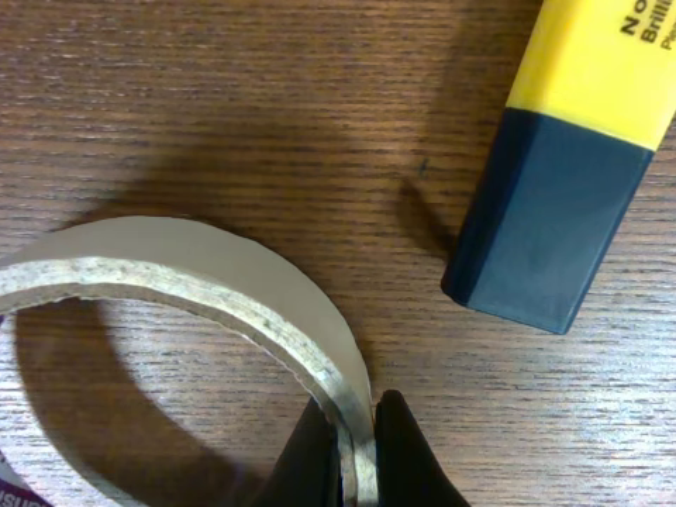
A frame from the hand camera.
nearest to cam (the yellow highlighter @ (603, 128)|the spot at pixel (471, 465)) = The yellow highlighter @ (603, 128).
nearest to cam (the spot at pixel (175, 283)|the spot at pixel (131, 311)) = The spot at pixel (175, 283).
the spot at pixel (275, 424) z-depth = 10.9 centimeters.
